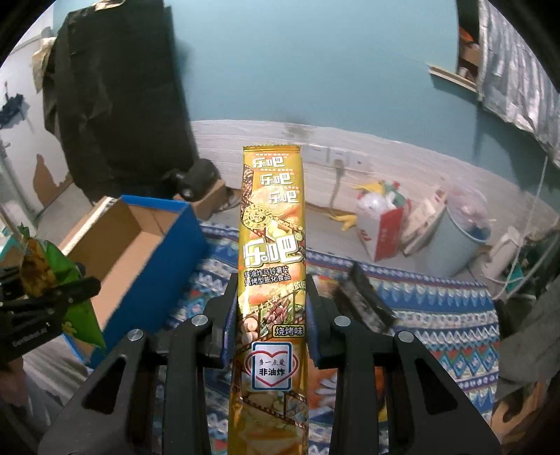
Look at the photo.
In the actual world, the point at 244,397 is how far from the box at 140,238, in metres?
About 0.496 m.
Need to know the nearer one: the point at 293,214 or the point at 161,166.
The point at 293,214.
camera distance: the point at 410,138 less than the point at 268,205? Answer yes or no.
No.
At what distance from the camera does the tall gold chip packet at 273,245 appear, in metres?
About 0.107 m.
